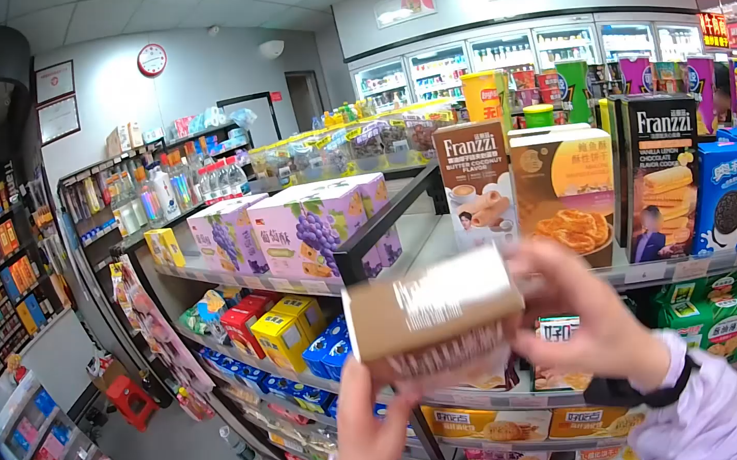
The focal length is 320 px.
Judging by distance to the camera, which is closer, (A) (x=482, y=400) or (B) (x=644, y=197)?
(B) (x=644, y=197)

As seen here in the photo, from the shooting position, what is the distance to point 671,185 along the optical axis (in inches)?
8.44

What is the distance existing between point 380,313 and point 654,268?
0.327 m

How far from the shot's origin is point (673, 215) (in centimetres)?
22.2

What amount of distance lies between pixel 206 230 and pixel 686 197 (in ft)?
2.538

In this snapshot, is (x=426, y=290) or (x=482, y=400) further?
(x=482, y=400)

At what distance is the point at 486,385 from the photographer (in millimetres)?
391

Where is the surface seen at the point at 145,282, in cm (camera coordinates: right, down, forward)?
(-70.9, 17.3, 80.7)

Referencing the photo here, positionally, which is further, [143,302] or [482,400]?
[143,302]

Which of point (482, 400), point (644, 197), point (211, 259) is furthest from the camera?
point (211, 259)

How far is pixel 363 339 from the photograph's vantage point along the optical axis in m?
0.157

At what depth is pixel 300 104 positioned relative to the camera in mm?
3860

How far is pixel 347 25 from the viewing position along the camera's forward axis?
3.105 meters

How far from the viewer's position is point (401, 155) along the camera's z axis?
85.9 cm

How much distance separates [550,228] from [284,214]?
1.164ft

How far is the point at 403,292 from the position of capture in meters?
0.161

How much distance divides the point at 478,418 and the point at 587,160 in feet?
1.442

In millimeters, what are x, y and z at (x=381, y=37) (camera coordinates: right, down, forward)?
(75, -2058, 2961)

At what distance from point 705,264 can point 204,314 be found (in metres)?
0.975

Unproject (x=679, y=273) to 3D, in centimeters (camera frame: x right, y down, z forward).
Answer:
(35.8, 6.2, 23.5)

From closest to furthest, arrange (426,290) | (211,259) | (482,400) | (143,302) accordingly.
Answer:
(426,290), (482,400), (211,259), (143,302)

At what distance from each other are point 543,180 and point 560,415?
38.9 centimetres

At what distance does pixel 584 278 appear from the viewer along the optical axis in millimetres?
160
